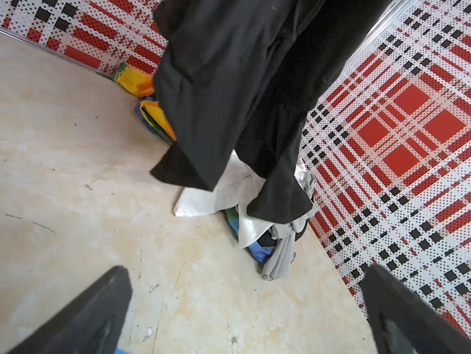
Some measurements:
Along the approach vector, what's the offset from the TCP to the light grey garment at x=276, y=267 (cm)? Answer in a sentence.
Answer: The forward offset of the light grey garment at x=276, y=267 from the gripper's fingertips along the gripper's pointing direction is 24.9 centimeters.
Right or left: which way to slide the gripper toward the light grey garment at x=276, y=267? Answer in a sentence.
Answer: To reach the light grey garment at x=276, y=267, the hand has to go right.
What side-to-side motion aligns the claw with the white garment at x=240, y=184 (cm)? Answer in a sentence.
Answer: Relative to the jaws, the side-to-side position of the white garment at x=240, y=184 is 0.6 centimeters left.
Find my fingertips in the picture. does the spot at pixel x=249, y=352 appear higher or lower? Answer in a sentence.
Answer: In the picture, the spot at pixel x=249, y=352 appears lower than the fingertips.
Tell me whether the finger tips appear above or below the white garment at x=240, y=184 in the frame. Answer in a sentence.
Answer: The finger tips appear below the white garment at x=240, y=184 in the frame.
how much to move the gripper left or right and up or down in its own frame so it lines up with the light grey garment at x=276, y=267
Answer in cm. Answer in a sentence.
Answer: The in-plane displacement from the gripper axis to the light grey garment at x=276, y=267 amounts to 6.1 centimeters right and 31.6 centimeters down.
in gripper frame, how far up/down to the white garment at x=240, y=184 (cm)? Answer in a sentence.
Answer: For the arm to point straight at the white garment at x=240, y=184, its up/down shift in the end effector's frame is 19.5 centimeters down.
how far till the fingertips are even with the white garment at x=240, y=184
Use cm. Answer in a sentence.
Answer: Along the tool axis, the white garment at x=240, y=184 sits beyond the tool tip by 32.8 centimeters.
